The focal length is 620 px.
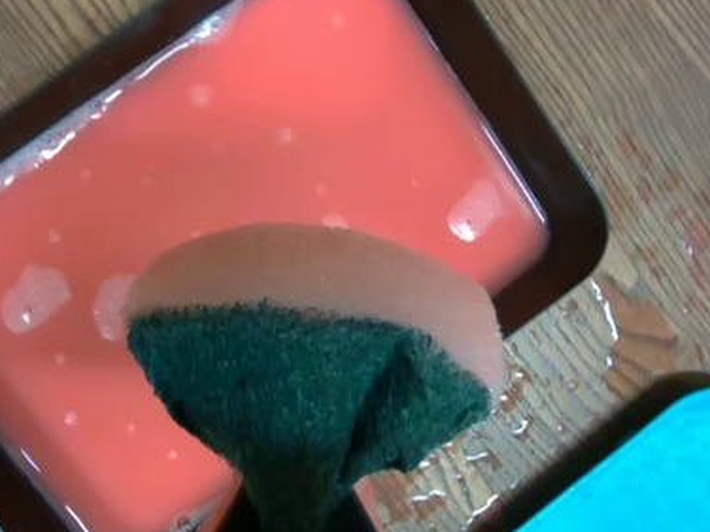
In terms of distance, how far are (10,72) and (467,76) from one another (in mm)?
197

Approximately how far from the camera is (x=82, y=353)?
0.830 ft

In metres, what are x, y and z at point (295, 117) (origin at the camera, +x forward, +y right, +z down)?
(0.270, -0.027, -0.065)

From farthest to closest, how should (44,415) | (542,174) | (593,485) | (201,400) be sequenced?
(593,485) → (542,174) → (44,415) → (201,400)

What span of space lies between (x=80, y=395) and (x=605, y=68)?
28.7 centimetres

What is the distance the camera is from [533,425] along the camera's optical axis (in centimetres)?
30.9

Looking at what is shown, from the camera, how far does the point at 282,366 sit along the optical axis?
0.07m

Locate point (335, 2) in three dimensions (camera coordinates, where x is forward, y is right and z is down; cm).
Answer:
(27.1, -0.9, -11.4)

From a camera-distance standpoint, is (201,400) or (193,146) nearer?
(201,400)

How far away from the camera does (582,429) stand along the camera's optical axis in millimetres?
315

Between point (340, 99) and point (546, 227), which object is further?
point (546, 227)

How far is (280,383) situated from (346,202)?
0.21 meters

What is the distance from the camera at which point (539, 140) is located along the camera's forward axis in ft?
0.88

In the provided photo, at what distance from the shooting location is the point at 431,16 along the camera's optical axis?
0.27m

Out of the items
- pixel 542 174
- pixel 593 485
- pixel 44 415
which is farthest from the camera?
pixel 593 485

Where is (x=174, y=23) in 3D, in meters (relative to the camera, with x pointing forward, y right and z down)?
(0.244, -0.073, -0.098)

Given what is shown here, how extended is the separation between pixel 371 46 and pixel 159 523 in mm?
232

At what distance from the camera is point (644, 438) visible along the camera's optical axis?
316mm

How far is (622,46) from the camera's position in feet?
1.02

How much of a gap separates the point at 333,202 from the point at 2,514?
18.5 cm

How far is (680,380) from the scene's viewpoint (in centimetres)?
32.6

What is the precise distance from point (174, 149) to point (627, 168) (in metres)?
0.22

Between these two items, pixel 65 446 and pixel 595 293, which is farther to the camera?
pixel 595 293
